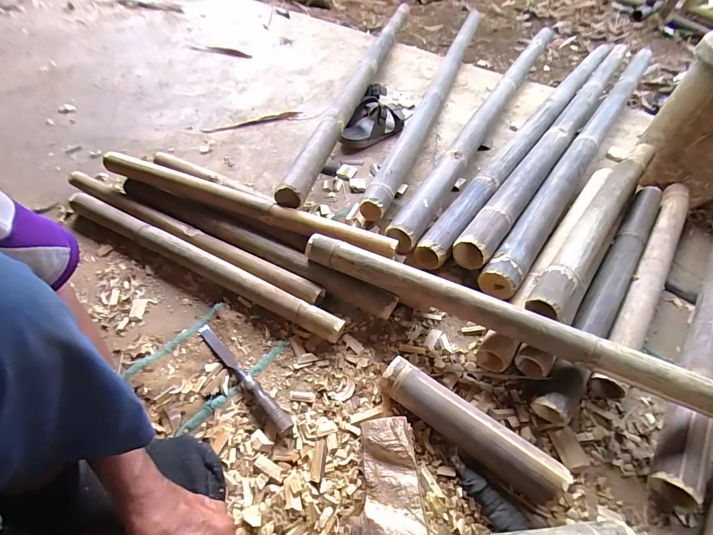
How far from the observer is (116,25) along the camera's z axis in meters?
1.26

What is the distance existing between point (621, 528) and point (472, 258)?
41.7cm

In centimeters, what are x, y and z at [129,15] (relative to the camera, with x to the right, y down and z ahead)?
(-85.6, -95.1, 129.5)

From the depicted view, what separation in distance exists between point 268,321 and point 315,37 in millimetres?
1195

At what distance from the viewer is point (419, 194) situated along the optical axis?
722mm

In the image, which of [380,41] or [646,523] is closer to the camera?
[646,523]

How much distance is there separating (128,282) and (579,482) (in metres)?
0.81

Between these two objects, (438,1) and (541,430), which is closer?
(541,430)

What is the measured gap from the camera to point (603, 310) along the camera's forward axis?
597 millimetres

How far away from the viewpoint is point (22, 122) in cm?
94.6

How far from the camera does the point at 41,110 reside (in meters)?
0.97

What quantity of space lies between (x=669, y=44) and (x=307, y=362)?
2.72 metres

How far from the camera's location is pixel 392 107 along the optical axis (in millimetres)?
1042

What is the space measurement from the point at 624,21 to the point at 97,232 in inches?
112.81

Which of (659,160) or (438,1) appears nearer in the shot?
(659,160)

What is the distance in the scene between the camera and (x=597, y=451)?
20.25 inches

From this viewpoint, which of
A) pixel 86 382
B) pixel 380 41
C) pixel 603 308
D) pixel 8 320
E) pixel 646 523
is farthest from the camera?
pixel 380 41

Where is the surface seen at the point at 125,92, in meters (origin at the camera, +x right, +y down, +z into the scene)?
(-0.699, -0.529, 1.038)

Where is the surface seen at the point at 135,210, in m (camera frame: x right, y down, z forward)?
(-0.455, -0.117, 0.705)

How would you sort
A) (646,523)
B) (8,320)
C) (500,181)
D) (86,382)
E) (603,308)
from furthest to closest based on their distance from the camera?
(500,181)
(603,308)
(646,523)
(86,382)
(8,320)

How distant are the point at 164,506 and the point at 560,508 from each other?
1.620 ft

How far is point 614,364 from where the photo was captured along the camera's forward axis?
0.49 m

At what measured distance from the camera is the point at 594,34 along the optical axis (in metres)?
1.98
